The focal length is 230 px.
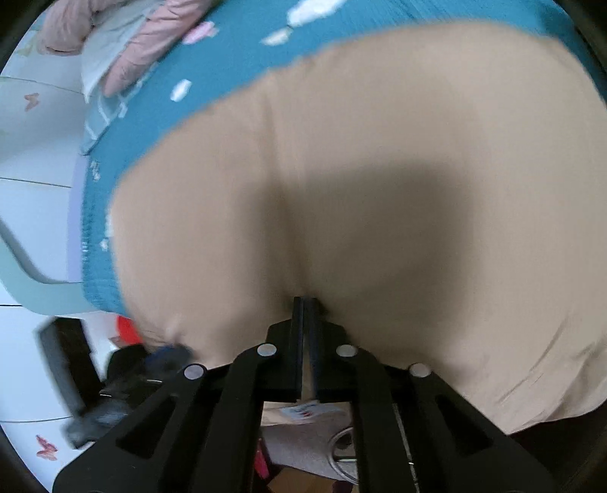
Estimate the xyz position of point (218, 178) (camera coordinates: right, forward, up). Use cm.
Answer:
(-5.1, 13.1, 4.2)

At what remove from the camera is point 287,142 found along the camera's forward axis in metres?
0.116

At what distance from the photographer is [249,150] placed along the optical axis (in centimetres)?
12.3

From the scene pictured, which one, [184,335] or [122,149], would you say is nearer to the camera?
[184,335]

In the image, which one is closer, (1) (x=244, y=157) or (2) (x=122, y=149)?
(1) (x=244, y=157)

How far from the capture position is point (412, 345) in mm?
101

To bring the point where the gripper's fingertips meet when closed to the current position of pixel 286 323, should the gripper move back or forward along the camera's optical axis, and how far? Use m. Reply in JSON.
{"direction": "back", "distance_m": 0.033}

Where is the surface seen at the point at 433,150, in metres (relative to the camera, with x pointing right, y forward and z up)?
(0.062, 0.092, 0.046)

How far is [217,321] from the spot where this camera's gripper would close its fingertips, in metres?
0.059

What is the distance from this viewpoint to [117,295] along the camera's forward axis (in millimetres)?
346

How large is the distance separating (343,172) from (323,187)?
1.2 cm

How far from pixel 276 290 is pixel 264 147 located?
7.8 cm

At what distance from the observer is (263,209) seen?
0.403 ft

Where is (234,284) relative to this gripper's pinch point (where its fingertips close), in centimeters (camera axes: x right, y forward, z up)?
(-4.1, 0.2, 1.5)

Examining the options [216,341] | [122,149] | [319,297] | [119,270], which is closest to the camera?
[319,297]

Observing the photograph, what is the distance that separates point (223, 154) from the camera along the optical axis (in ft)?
0.423

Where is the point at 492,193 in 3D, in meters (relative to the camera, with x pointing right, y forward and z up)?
(0.091, 0.083, 0.026)

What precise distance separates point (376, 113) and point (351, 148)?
0.079 feet

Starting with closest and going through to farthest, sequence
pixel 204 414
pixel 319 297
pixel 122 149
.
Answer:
pixel 204 414
pixel 319 297
pixel 122 149

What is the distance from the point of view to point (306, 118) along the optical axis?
11.2 cm

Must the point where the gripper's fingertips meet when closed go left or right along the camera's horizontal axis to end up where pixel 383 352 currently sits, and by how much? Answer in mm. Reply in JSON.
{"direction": "right", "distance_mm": 40}

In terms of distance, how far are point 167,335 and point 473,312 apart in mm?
214

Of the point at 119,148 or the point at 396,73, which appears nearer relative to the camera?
the point at 396,73

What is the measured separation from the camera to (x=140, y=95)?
0.348m

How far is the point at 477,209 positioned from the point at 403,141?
4.8 centimetres

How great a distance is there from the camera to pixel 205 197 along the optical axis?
0.443 feet
